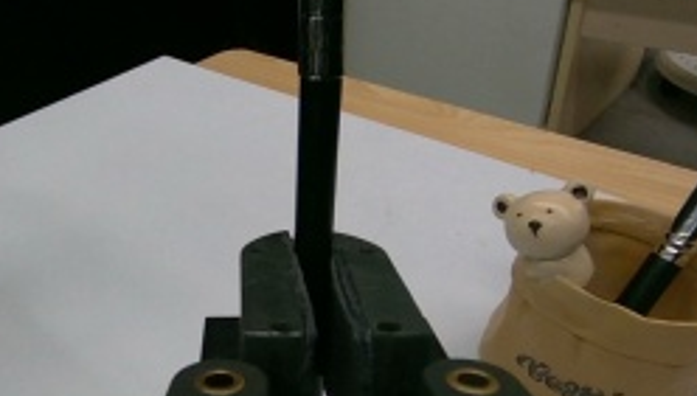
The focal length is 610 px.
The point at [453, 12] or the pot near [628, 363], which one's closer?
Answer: the pot near [628, 363]
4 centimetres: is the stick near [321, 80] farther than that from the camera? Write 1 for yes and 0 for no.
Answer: 1
